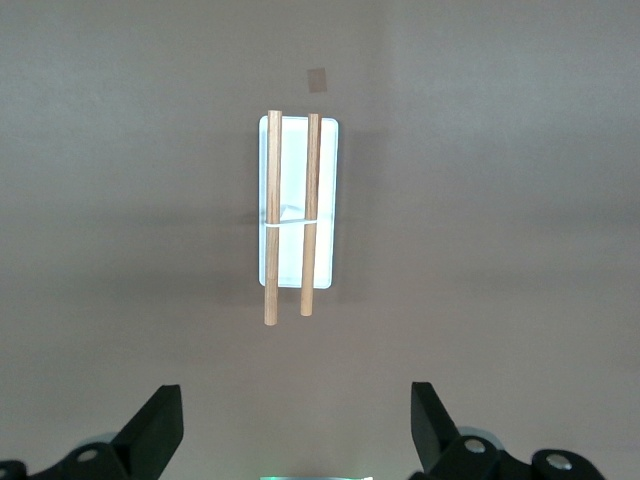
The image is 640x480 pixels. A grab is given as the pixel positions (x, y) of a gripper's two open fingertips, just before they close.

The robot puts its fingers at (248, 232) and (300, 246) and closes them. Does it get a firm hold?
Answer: Yes

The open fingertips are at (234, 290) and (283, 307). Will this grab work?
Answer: No

